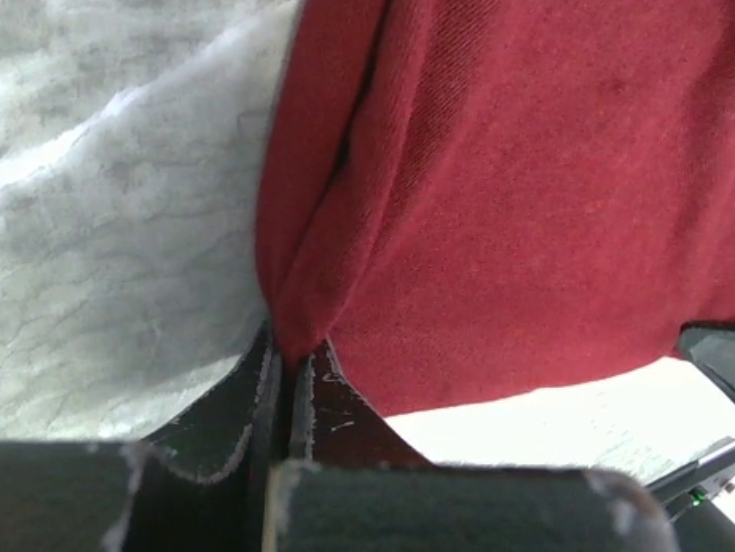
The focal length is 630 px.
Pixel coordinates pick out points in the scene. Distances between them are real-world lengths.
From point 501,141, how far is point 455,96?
0.085 feet

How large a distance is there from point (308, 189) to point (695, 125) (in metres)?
0.127

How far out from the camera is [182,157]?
111 millimetres

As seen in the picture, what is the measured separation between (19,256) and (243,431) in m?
0.055

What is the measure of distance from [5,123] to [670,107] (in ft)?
0.536

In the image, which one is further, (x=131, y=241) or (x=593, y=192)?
(x=593, y=192)

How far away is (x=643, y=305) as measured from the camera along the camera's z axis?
0.240 meters

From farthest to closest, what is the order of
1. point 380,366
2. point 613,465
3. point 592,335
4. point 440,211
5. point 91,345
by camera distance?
point 613,465 > point 592,335 > point 380,366 > point 440,211 > point 91,345

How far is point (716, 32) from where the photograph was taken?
0.166 m

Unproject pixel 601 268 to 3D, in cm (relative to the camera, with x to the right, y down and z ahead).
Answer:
(7.4, -0.2, 20.4)

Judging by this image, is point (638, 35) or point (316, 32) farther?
point (638, 35)

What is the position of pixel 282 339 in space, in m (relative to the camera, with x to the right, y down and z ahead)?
(-0.018, 0.013, 0.130)

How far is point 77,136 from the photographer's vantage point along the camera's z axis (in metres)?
0.098

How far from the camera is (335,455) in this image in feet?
0.110

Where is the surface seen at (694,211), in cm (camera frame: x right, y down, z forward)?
(10.8, -2.2, 21.3)

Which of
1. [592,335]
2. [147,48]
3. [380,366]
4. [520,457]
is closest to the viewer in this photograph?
[147,48]

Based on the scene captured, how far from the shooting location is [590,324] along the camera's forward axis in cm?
22.7

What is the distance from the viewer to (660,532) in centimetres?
3.3

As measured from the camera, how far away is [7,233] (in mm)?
101

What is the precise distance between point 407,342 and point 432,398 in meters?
0.035

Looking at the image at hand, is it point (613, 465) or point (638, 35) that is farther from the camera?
point (613, 465)

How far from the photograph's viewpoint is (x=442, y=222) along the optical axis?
15.2cm
